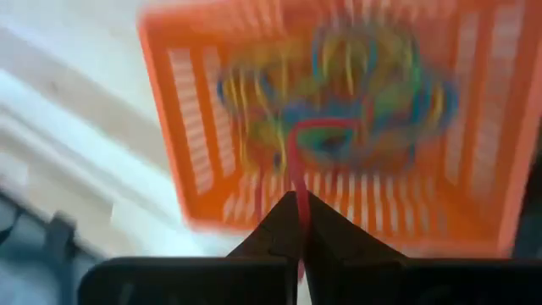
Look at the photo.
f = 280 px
For my depth test, please say which of point [379, 13] and point [69, 241] is the farther object.
Answer: Of the pair point [379, 13] and point [69, 241], the one farther out is point [69, 241].
Tell me how far into the scene the bin at [204, 127] sits, measured from the camera.
Answer: The distance between the lens and the bin at [204, 127] is 0.16 m.
Verify: point [479, 62] has smaller depth from the camera than point [39, 41]. Answer yes or no.
Answer: yes
Which of point [107, 55] or point [446, 34] is the shorter distance from the camera?
Answer: Looking at point [107, 55] and point [446, 34], what sits nearer the lens is point [446, 34].
Less than 0.5 m between the lens and point [91, 180]? Answer yes or no.
Answer: yes
